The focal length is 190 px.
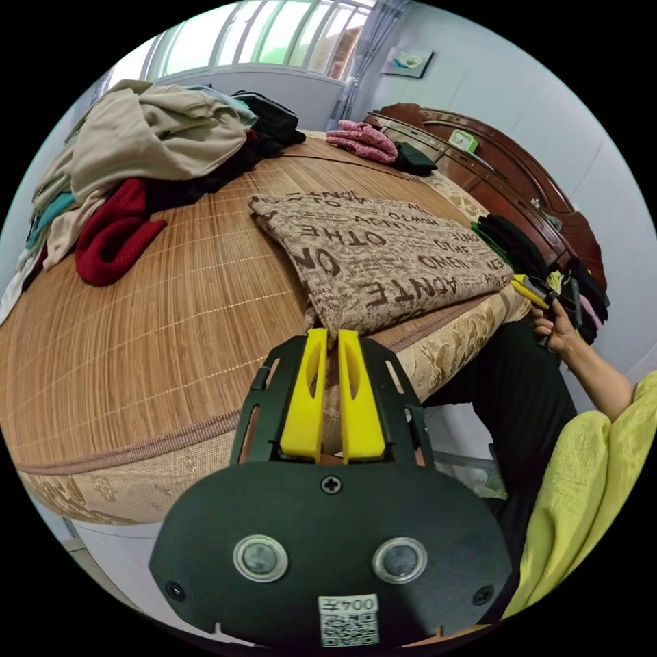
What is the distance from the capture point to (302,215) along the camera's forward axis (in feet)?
1.14

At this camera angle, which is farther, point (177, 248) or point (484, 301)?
point (484, 301)

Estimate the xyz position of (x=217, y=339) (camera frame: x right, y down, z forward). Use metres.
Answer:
(-0.149, 0.006, 0.228)

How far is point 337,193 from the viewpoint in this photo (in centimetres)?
47.1

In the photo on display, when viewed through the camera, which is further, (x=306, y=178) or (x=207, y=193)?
(x=306, y=178)

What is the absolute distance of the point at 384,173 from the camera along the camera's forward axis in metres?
0.85

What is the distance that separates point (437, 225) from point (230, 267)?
69.4 centimetres

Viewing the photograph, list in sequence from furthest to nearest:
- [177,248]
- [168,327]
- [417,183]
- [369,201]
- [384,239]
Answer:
[417,183] → [369,201] → [384,239] → [177,248] → [168,327]

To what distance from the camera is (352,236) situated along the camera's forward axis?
0.36 m

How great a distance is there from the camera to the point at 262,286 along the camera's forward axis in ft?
0.94

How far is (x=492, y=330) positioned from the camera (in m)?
0.42

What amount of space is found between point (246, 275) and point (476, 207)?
1.57 m

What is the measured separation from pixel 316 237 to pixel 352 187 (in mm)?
481

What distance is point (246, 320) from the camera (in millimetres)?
252

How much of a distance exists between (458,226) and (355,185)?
45.8cm

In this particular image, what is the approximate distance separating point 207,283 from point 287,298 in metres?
0.13

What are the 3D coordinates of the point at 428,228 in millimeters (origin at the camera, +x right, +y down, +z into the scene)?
(316, -341, 522)

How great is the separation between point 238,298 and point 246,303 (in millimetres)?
15

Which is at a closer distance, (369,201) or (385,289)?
(385,289)

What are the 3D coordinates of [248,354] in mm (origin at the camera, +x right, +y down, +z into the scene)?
(-104, 25, 231)

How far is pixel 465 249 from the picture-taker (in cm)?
52.8

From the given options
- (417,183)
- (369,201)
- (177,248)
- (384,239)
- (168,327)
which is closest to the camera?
(168,327)

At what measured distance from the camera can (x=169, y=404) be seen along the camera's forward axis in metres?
0.17
